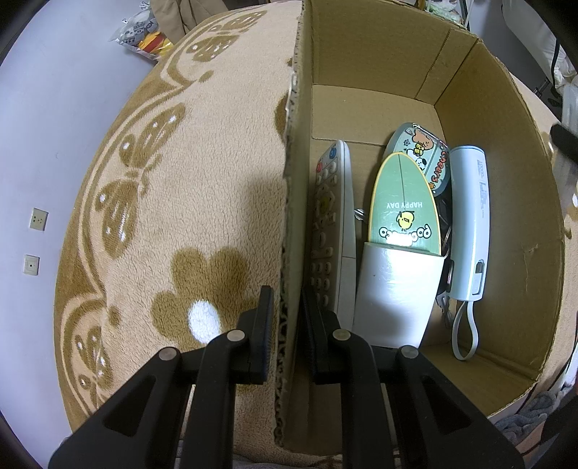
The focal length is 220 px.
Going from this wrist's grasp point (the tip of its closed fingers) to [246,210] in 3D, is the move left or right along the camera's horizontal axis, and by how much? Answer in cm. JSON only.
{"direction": "left", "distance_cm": 3.1}

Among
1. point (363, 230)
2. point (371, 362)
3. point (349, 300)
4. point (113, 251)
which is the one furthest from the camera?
point (113, 251)

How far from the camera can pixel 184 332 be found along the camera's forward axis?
162mm

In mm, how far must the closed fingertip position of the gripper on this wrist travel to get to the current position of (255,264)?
42

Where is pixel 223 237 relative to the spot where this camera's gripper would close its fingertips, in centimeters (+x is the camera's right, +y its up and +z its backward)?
(-5.0, 3.3, -4.1)

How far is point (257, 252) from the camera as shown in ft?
0.541

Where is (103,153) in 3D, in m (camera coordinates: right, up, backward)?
(-0.275, 0.124, -0.233)

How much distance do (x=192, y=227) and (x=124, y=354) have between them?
161 mm

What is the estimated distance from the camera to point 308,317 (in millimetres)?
91

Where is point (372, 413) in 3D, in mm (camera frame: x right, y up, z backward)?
(23, -48, -43)

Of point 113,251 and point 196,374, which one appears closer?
point 196,374

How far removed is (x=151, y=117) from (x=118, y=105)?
220 mm

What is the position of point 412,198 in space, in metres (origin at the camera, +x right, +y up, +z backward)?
(0.078, 0.023, -0.121)

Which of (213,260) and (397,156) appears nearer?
(397,156)

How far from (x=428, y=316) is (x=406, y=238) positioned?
5.2 centimetres

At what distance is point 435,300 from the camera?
142 millimetres

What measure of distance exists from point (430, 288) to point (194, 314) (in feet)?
0.564

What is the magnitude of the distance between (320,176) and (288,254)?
9.8cm

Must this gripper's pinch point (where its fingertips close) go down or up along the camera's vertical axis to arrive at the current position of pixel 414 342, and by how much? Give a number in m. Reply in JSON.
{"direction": "down", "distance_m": 0.032}

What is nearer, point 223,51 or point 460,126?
point 460,126

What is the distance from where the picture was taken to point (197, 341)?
0.159m

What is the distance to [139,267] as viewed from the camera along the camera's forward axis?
0.179 metres

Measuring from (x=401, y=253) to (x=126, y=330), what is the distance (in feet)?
0.816

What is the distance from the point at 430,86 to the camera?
14.5 centimetres

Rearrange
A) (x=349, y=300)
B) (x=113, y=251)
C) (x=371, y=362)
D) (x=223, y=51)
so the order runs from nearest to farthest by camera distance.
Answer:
1. (x=371, y=362)
2. (x=349, y=300)
3. (x=113, y=251)
4. (x=223, y=51)

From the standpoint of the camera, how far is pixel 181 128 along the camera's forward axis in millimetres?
203

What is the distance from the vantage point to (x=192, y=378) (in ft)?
0.208
